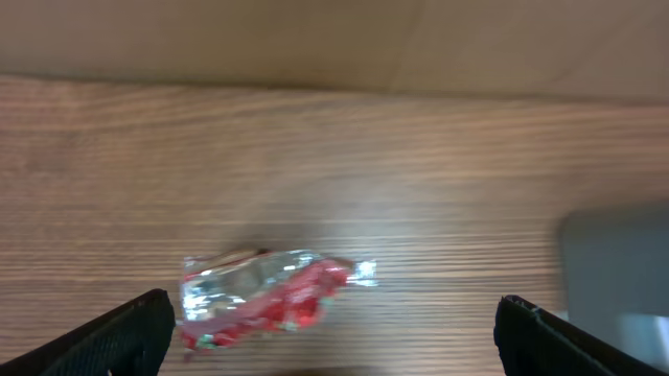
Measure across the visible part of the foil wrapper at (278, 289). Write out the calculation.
Physical size ≈ 14.8 cm
Endpoints: (182, 306), (374, 273)
Size in the image = sqrt((374 - 182)^2 + (306 - 273)^2) = 195 px
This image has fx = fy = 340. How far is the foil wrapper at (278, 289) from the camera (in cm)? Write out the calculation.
Distance = focal length * physical size / size in the image = 340 * 14.8 / 195 = 25.8 cm
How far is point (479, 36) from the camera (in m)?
0.24
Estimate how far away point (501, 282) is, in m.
0.27
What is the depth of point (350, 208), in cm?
28.0
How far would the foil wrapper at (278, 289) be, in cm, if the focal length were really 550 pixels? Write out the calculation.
Distance = focal length * physical size / size in the image = 550 * 14.8 / 195 = 41.7 cm
